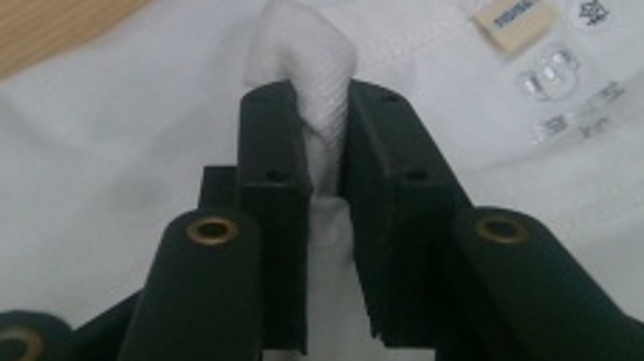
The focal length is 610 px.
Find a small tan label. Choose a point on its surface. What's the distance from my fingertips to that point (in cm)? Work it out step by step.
Where the fingertips would meet: at (311, 133), depth ≈ 11.2 cm
Small tan label: at (515, 21), depth ≈ 13.7 cm
Forward = object depth − fingertip depth = 13.7 − 11.2 = 2.5 cm
Right of the fingertips ≈ 4.9 cm
Down from the fingertips ≈ -2.4 cm
Straight-line distance = √(forward² + right² + down²) = √(2.5² + 4.9² + (-2.4)²) = 6.0 cm
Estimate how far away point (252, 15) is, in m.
0.13
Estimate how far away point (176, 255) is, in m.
0.07
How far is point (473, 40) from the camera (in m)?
0.13
